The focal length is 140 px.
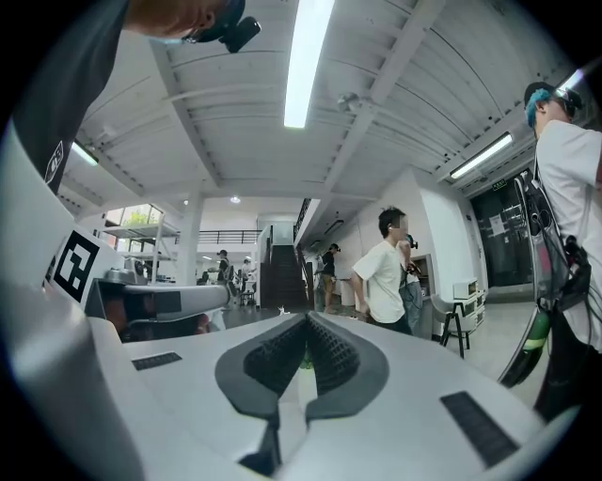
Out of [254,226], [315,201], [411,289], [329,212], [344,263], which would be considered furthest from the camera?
[254,226]

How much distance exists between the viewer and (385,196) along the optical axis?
9.288ft

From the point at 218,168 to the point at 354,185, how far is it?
267.6cm

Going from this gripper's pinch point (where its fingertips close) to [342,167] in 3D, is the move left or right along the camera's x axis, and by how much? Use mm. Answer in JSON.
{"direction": "right", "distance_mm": 600}

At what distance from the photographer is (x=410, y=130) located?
4.729 ft

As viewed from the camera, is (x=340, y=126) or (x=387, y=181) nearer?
(x=340, y=126)

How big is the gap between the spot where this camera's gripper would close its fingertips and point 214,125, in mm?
2325

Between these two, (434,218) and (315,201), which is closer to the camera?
(434,218)

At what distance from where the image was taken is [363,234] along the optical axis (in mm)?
3715

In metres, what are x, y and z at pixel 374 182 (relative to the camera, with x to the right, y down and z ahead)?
(1.470, -1.261, 2.718)

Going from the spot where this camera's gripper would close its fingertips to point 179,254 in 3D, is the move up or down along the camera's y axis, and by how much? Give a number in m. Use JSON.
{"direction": "down", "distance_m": 0.151}

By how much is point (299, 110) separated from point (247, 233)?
501.7cm

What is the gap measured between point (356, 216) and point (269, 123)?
337.8cm

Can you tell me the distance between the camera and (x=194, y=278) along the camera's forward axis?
2.110 m

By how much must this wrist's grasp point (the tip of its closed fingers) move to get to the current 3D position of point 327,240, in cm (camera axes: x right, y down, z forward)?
(90.8, -10.0, 555.3)

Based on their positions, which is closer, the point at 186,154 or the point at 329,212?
the point at 186,154

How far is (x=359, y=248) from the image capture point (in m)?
3.883

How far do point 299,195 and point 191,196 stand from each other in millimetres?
2122

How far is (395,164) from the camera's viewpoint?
2.172 meters

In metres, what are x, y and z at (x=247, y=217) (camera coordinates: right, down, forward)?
(-2.338, -1.006, 5.522)

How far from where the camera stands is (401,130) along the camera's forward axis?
1478 mm

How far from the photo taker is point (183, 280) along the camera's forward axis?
1878 millimetres

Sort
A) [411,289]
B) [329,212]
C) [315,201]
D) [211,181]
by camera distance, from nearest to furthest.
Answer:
[411,289], [211,181], [315,201], [329,212]

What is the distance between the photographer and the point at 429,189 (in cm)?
206.3

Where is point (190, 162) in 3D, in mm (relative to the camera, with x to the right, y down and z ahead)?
(-1958, -1370, 1851)

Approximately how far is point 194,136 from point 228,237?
14.442 ft

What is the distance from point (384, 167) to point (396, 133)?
75.3 cm
